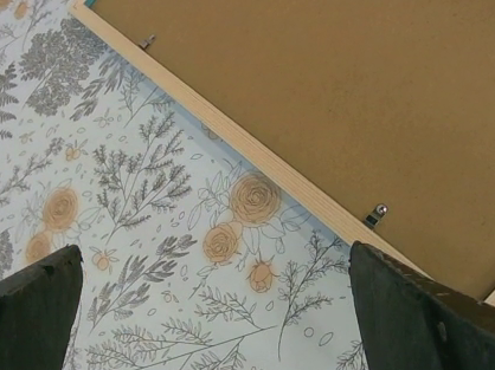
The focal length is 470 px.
<question>Is the fingertip distance to the small metal clip at (380, 211) shorter than 100 mm?</question>
<answer>No</answer>
